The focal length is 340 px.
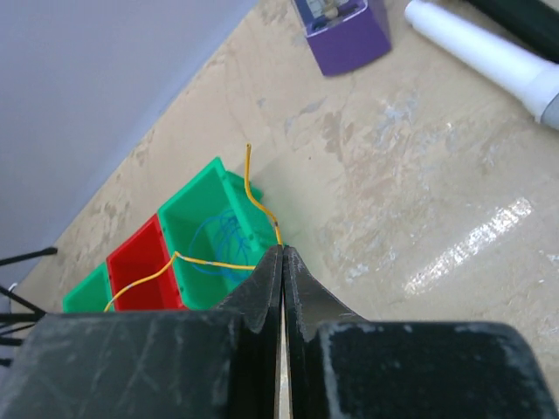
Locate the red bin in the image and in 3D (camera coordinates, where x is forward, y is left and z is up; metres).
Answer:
[140,270], at (0.528, 0.226, -0.085)

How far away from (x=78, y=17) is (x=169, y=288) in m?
0.437

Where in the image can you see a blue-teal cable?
(223, 240)

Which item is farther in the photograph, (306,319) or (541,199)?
(541,199)

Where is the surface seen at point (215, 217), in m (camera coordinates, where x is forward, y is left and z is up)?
(0.504, 0.104, -0.004)

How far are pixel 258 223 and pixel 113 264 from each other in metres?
0.247

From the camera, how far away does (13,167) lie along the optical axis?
636 millimetres

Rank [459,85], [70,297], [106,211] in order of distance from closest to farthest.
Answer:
[459,85] → [70,297] → [106,211]

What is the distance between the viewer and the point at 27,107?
576 millimetres

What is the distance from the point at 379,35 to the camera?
1.318ft

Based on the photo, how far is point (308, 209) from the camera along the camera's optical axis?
43.3 cm

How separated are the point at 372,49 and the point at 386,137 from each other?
0.369 feet

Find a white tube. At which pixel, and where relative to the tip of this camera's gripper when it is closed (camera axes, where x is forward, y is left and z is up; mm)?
(472,48), offset (193, -189, 186)

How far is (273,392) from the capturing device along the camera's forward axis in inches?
2.64

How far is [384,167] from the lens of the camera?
392 millimetres

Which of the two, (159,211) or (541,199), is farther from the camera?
(159,211)

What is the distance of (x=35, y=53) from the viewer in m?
0.527

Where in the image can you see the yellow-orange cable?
[250,195]

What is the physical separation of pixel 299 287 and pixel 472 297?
284 millimetres

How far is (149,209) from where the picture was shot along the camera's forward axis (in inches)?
23.85

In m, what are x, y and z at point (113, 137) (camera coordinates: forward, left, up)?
(0.685, 0.346, 0.155)
